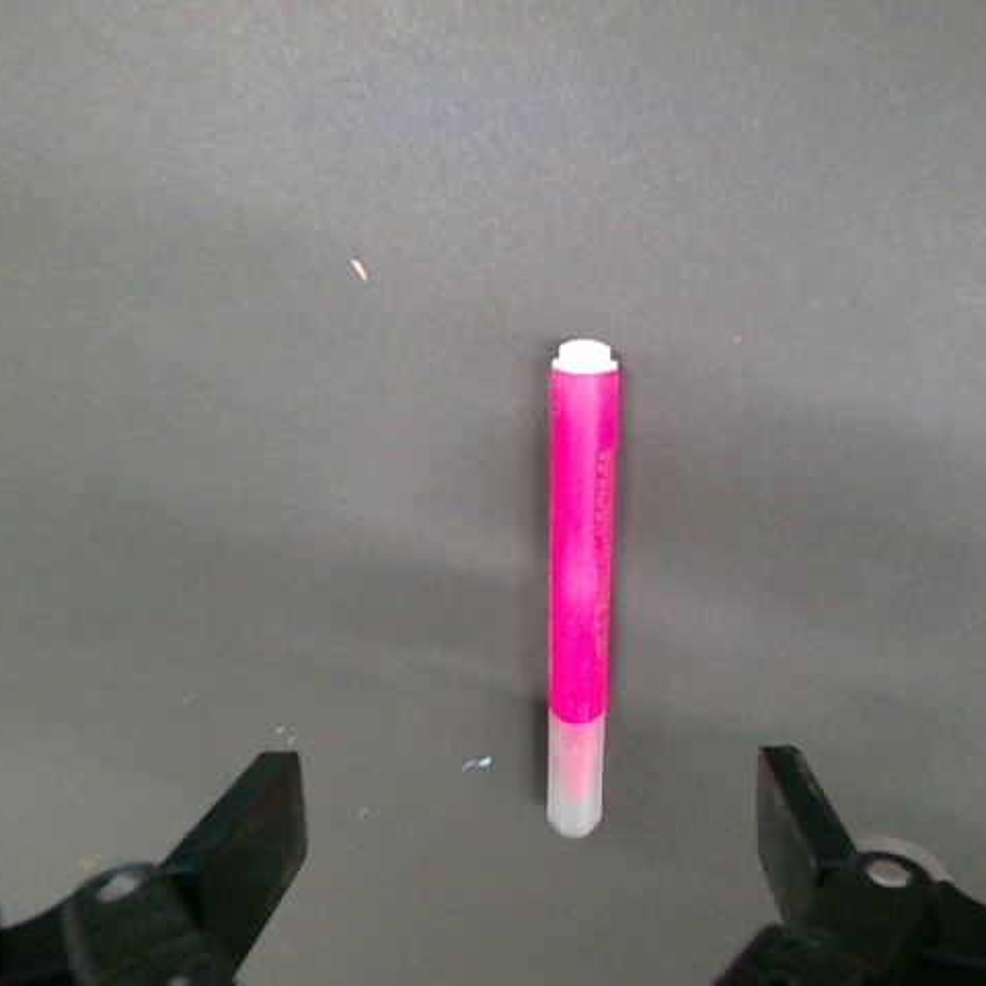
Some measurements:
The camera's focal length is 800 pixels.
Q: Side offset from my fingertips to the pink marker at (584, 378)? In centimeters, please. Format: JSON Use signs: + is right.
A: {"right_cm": 1.0}
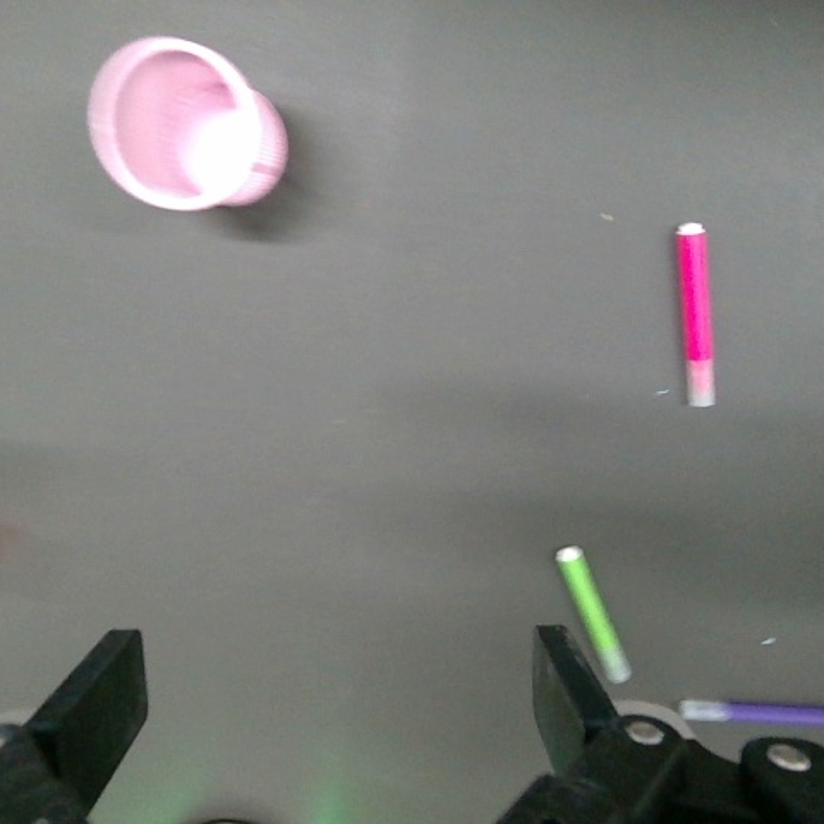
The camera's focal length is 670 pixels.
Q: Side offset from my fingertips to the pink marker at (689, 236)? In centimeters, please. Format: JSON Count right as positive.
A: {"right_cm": 22.2}
